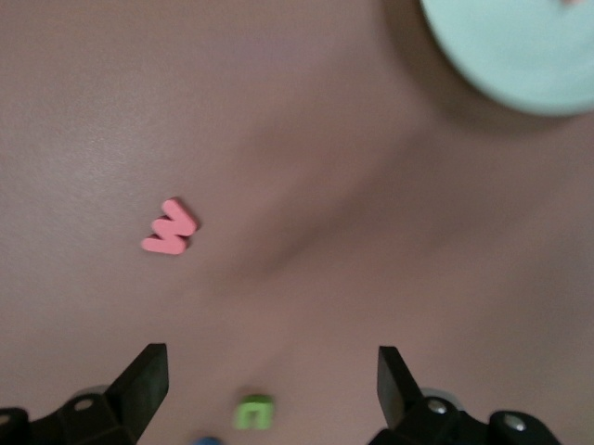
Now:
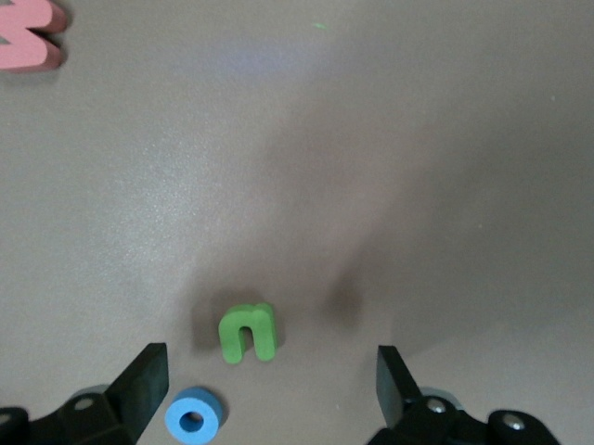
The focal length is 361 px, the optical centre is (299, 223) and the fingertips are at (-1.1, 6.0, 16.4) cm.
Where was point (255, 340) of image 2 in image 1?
[260, 419]
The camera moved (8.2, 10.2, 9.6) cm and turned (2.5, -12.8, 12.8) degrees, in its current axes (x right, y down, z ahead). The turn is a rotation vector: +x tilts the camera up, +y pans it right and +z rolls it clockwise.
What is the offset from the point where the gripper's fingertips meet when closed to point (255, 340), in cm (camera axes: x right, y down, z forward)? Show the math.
Match in image 1: (260, 419)
Lens distortion: small
Corrected for the turn = (260, 419) rotated by (-2.5, 12.8, -12.8) degrees = (389, 438)
Parallax in x = 389 − 255 = 134 px
Pixels from centre = 389 − 299 = 90 px
Depth = (focal length × move right − pixels from centre × move ahead) ÷ parallax = (361 × 8.2 − 90 × 9.6) ÷ 134 = (2960.2 − 864) ÷ 134 = 2096.2 ÷ 134 = 15.6 cm
Right of the camera = (x − centre x) × depth ÷ focal length = (255 − 299) × 15.6 ÷ 361 = -1.9 cm
Down from the camera = (y − centre y) × depth ÷ focal length = (340 − 223) × 15.6 ÷ 361 = 5.1 cm
From the fingertips = (right, down, depth) − fingertips = (-1.9, 5.1, 15.6) − (-1.1, 6.0, 16.4) = (-0.8, -0.9, -0.8) cm
Is that point where the fingertips would close? yes
